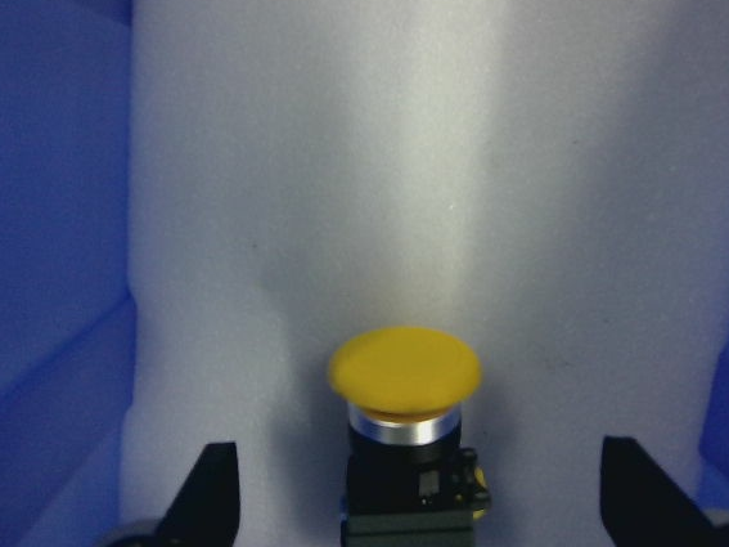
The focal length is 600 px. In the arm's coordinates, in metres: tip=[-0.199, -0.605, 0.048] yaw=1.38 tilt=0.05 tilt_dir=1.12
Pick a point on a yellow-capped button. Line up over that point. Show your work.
Yellow-capped button: at (403, 372)
Going straight down, the gripper lands at: (416, 453)
Error right in the image ≈ -0.004 m
Error up in the image ≈ 0.025 m
Image right, in the arm's axes = (cos(yaw), sin(yaw)) = (cos(1.38), sin(1.38)) = (0.190, 0.982)
Image up, in the arm's axes = (-sin(yaw), cos(yaw)) = (-0.982, 0.190)
Move = error right × image right + error up × image up = -0.004 × (0.190, 0.982) + 0.025 × (-0.982, 0.190) = (-0.025, 0.001) m
Goal = tip + move = (-0.199, -0.605) + (-0.025, 0.001) = (-0.224, -0.604) m
Length of the move = √((-0.025)² + 0.001²) = 0.025 m
Lined up already (within 0.02 m)? 0.025 ≥ 0.02, so no
